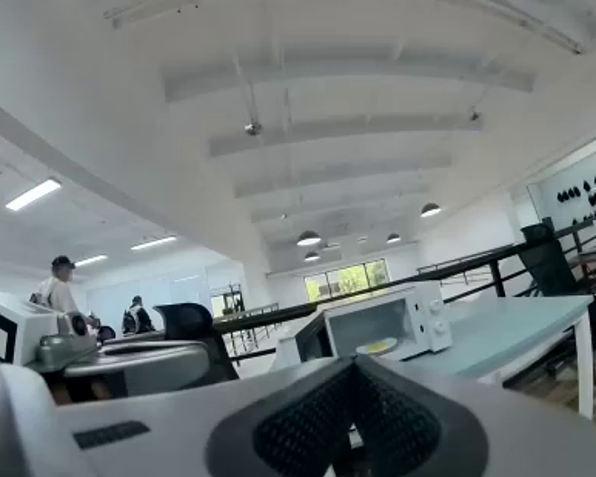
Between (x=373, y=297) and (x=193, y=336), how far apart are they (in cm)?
87.2

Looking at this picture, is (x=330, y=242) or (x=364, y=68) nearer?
(x=364, y=68)

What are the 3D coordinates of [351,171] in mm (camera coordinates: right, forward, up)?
(1141, 4870, 1478)

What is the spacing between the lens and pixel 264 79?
8.554ft

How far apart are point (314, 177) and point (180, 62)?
128.10 inches

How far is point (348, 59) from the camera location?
8.349 ft

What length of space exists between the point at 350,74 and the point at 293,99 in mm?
899

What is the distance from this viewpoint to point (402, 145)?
4324 mm

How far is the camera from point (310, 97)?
310.6cm

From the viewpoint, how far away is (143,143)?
2.375 metres

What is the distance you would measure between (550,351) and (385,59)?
3797 millimetres

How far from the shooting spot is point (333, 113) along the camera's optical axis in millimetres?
3471

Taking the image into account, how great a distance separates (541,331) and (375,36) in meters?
3.254

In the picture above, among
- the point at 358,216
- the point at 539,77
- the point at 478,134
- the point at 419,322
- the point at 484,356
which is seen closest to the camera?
the point at 484,356

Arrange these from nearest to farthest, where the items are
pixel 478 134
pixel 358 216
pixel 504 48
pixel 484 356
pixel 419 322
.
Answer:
pixel 484 356
pixel 419 322
pixel 504 48
pixel 478 134
pixel 358 216

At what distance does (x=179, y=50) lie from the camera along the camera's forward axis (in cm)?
209.0

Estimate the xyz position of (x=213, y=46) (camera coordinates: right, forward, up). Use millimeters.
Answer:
(-1029, 2153, 2065)

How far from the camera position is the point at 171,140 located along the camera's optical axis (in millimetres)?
2940

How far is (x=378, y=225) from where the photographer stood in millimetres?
6054

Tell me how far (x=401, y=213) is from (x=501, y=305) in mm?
5516

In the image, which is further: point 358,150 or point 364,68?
point 358,150

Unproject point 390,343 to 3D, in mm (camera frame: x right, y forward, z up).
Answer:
(326, 760, -393)

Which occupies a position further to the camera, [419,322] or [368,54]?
[368,54]
